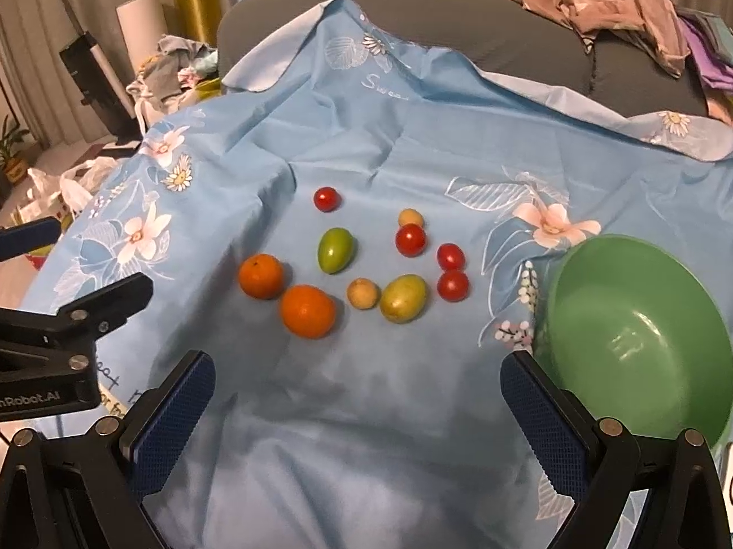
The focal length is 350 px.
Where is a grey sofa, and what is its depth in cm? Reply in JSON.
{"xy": [472, 18], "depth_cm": 49.5}
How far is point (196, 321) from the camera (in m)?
0.279
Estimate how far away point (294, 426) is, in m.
0.215
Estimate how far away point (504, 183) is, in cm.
35.8
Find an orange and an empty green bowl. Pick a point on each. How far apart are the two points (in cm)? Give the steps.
Orange: at (307, 311), depth ~ 26.8 cm
Empty green bowl: at (642, 345), depth ~ 24.6 cm
Offset in the image plane ~ 31.9 cm
Depth offset = 26.8 - 24.6 = 2.2 cm
Straight-line distance = sqrt(offset in the image plane**2 + depth offset**2) = sqrt(31.9**2 + 2.2**2) = 32.0 cm
